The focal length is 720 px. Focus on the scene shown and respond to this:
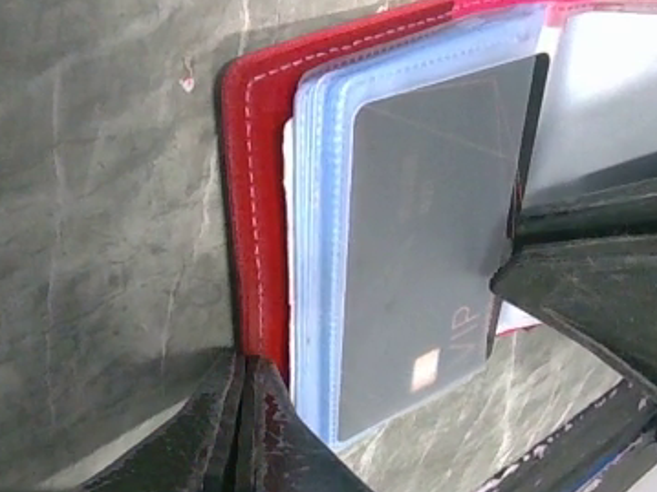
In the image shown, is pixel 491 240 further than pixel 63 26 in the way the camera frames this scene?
Yes

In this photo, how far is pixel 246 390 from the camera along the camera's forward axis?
11.9cm

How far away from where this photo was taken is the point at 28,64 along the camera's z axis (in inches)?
3.81

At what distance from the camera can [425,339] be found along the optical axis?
0.172 metres

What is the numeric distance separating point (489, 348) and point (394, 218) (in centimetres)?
6.8

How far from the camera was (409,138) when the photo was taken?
138mm

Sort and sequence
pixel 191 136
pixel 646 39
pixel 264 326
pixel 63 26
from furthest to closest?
pixel 646 39 → pixel 264 326 → pixel 191 136 → pixel 63 26

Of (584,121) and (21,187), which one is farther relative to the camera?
(584,121)

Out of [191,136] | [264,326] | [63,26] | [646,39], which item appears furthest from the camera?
[646,39]

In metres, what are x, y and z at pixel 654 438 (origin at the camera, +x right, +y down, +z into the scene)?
(0.193, 0.114, 0.430)

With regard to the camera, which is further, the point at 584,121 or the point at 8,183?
the point at 584,121

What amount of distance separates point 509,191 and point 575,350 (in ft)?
0.484

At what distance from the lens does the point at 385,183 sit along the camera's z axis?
0.139 metres

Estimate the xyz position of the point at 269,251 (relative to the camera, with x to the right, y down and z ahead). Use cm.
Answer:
(-1.1, 0.1, 13.7)

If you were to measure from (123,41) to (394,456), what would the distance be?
0.528 ft

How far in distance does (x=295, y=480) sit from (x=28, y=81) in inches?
2.54

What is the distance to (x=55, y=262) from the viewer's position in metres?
0.112

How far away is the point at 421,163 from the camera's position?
0.472 ft

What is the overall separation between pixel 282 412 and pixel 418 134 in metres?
0.061

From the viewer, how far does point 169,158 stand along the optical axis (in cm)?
11.9

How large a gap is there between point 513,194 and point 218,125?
0.078 m

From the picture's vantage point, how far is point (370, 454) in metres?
0.213

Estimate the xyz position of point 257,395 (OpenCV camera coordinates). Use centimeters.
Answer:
(-1.2, 2.4, 11.4)
